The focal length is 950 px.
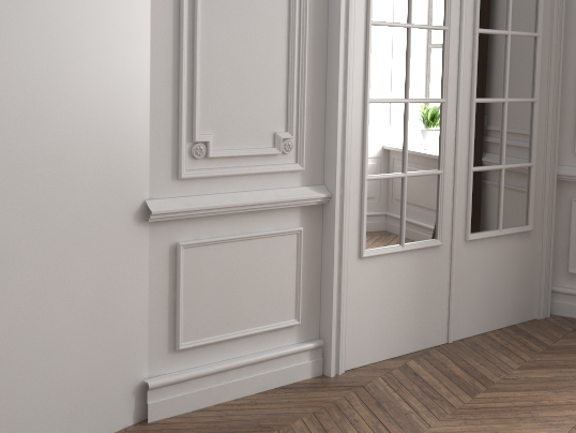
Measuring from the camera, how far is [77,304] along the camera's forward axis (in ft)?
10.8

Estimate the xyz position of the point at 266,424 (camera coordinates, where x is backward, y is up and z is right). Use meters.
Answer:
(-3.56, -0.76, -0.08)

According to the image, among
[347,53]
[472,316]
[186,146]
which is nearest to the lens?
[186,146]

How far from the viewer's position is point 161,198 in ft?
11.6

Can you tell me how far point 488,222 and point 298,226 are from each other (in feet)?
3.88

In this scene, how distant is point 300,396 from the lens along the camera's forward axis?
3.86 meters

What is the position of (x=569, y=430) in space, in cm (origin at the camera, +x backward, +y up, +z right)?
(-349, -80, 104)

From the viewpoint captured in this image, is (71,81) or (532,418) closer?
(71,81)

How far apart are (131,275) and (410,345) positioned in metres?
1.51

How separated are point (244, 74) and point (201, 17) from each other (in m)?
0.29

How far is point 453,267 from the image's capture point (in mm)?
4502

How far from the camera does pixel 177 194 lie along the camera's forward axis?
11.7 feet

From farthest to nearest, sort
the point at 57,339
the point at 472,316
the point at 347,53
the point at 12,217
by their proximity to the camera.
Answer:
the point at 472,316, the point at 347,53, the point at 57,339, the point at 12,217

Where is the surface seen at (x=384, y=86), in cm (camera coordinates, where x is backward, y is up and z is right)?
(-408, 57, 42)

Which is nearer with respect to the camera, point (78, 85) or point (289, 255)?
point (78, 85)

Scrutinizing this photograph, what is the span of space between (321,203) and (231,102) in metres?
0.61

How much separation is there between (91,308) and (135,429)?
0.51 m

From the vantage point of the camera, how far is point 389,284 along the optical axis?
4258 millimetres

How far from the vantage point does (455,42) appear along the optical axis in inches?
170

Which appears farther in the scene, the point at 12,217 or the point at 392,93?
the point at 392,93

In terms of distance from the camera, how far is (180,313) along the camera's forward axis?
3.63m

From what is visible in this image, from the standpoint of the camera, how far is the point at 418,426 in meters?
3.54

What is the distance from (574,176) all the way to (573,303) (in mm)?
695
